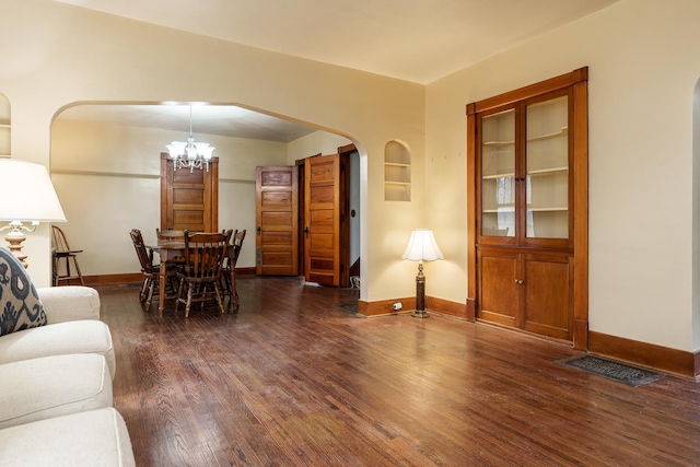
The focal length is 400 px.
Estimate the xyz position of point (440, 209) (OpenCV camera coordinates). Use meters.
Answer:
(1.08, -0.29, 4.79)

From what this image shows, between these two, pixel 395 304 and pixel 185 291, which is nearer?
pixel 395 304

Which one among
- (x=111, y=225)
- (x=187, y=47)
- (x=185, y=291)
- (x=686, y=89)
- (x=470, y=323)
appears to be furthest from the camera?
(x=111, y=225)

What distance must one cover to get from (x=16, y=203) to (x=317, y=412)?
85.2 inches

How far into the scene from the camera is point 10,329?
185cm

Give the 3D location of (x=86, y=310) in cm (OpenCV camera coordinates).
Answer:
(-151, 44, 229)

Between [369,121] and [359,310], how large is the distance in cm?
220

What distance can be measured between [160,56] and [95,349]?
8.88ft

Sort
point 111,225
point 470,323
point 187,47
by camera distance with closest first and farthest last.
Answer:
point 187,47
point 470,323
point 111,225

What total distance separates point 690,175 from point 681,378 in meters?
1.40

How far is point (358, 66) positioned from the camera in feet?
14.5

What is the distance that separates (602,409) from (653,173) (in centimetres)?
179

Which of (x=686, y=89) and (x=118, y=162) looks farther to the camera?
(x=118, y=162)

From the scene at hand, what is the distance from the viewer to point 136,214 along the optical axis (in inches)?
279

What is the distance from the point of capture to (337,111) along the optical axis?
14.4 ft

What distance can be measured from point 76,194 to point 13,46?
429cm

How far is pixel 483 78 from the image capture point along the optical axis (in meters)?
4.27

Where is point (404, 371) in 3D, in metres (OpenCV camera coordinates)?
(0.39, 0.99, 2.87)

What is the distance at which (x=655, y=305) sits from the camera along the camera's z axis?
9.62 feet

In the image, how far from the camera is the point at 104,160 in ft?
22.4

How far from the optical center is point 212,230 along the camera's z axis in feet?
25.5

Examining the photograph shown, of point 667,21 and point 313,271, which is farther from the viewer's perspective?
point 313,271

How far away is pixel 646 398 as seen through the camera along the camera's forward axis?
2.40m
